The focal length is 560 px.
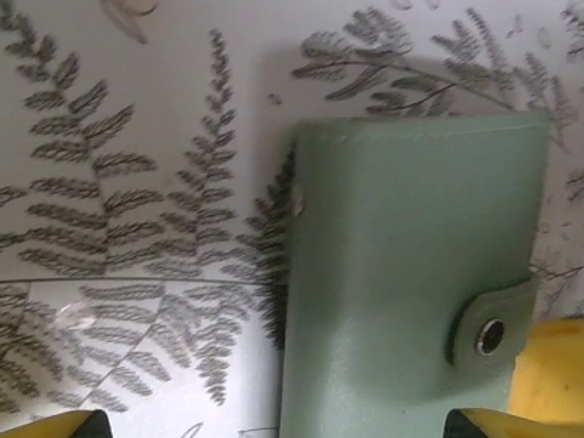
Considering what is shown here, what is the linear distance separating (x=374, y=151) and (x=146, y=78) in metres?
0.044

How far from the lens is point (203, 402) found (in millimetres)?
121

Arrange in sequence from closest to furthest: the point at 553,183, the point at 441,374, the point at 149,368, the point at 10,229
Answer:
the point at 10,229, the point at 149,368, the point at 441,374, the point at 553,183

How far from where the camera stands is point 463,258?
0.424ft

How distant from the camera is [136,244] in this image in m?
0.104

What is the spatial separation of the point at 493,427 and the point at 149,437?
0.070 m

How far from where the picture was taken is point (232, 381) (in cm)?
12.5

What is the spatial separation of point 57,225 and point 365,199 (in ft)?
0.186

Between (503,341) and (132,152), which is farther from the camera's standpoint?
(503,341)

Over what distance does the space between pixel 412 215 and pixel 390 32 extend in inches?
1.70

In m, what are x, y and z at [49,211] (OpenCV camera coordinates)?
(-0.041, -0.001, 0.093)

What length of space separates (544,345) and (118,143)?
0.141 m

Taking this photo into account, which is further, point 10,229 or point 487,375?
point 487,375

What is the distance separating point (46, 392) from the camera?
100 mm

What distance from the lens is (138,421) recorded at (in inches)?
4.44

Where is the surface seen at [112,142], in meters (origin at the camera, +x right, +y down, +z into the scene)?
(-0.032, -0.013, 0.097)

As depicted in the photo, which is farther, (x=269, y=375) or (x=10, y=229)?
(x=269, y=375)

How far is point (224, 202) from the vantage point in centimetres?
11.3

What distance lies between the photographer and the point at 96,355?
0.104 meters

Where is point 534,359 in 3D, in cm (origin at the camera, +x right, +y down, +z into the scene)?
(7.4, 4.3, 17.3)

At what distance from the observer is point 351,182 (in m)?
0.107

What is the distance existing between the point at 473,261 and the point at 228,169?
6.2cm

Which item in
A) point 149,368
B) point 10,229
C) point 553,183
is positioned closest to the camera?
point 10,229
